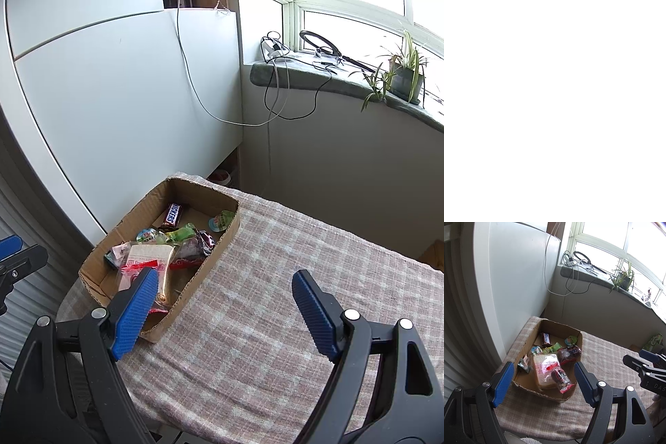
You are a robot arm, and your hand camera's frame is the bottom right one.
Who is nearer to the camera, the cupboard @ 515,278 or point 495,320?
Point 495,320, I think.
How far off is point 556,395 from whoever took this picture? No need to be exact.
It's roughly 27 cm from the lens.
is point 465,367 behind point 603,352 depth-wise
Answer yes or no.
No
Which is nearest the camera out of point 561,269 and point 473,376?
It looks like point 473,376 is nearer.
Tell me how far into the scene point 507,398 sits, measured from the camera. No need to be exact.
23 cm from the camera.
